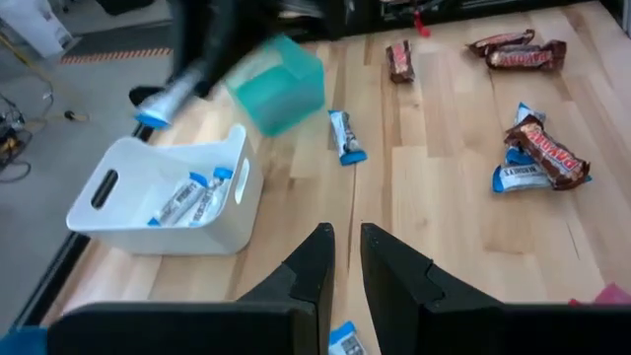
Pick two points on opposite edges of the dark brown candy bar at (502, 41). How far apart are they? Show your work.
Physical size: about 9.1 cm
Opposite edges: (472, 51), (534, 32)
Size in pixels = sqrt((534 - 472)^2 + (51 - 32)^2) = 65 px
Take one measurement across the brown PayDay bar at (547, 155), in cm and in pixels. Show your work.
Physical size: about 8.5 cm
Opposite edges: (514, 126), (580, 183)
Size in pixels = sqrt((580 - 514)^2 + (183 - 126)^2) = 87 px
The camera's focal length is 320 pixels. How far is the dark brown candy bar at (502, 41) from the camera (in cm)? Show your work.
Distance = focal length * physical size / size in pixels = 320 * 9.1 / 65 = 44.8 cm
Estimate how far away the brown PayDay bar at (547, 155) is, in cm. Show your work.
Distance = focal length * physical size / size in pixels = 320 * 8.5 / 87 = 31.3 cm
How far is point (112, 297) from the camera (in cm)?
37.1
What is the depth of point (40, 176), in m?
2.023
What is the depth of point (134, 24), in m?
3.198
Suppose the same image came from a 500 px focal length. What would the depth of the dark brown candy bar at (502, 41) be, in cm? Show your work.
Distance = focal length * physical size / size in pixels = 500 * 9.1 / 65 = 70.0 cm
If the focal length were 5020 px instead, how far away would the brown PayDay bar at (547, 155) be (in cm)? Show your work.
Distance = focal length * physical size / size in pixels = 5020 * 8.5 / 87 = 490.5 cm
